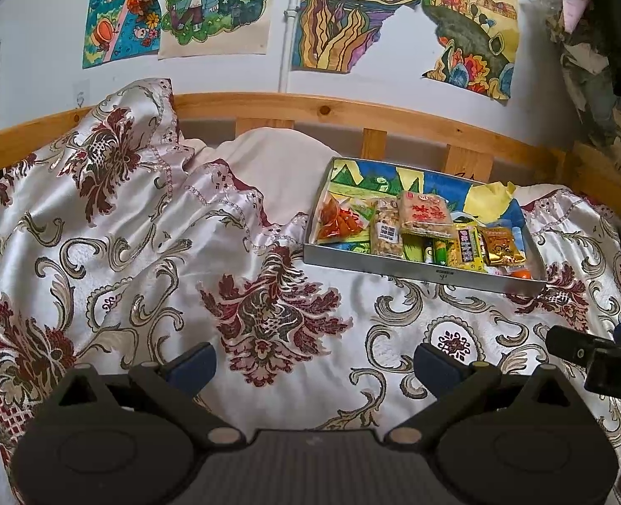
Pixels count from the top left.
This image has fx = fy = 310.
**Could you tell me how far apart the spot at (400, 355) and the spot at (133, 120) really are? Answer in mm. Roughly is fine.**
446 millimeters

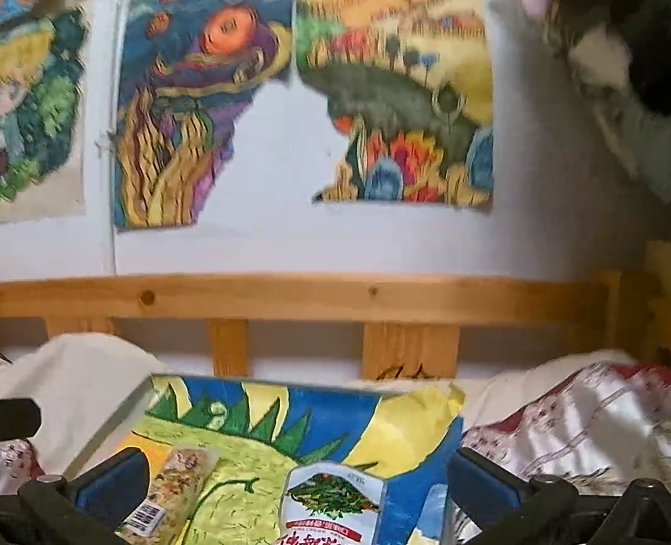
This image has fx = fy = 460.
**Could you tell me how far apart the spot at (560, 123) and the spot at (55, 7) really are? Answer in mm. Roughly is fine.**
795 millimeters

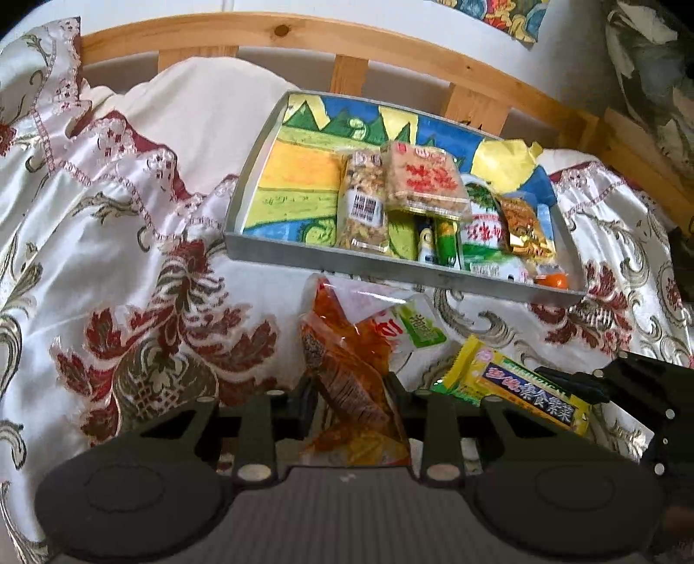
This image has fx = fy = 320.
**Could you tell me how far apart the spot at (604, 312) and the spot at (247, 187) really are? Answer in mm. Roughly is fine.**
384 millimeters

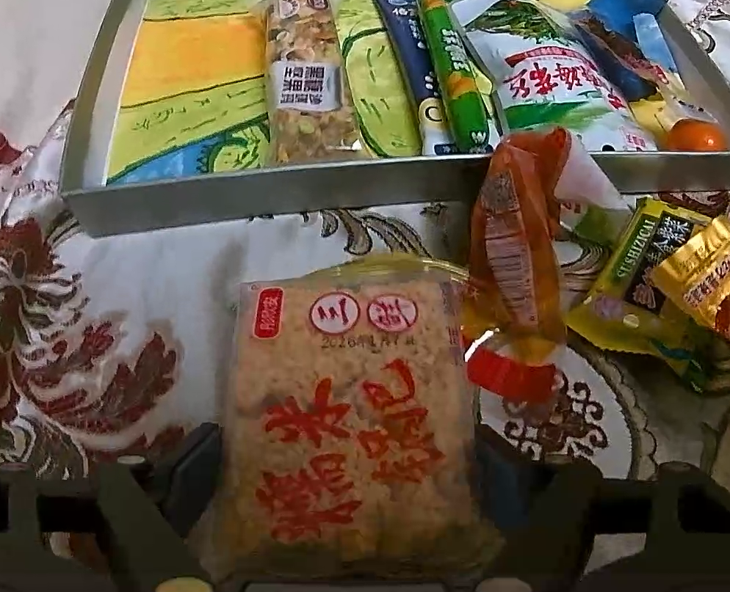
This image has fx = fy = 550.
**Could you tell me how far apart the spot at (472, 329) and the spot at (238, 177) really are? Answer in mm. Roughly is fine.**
109 millimeters

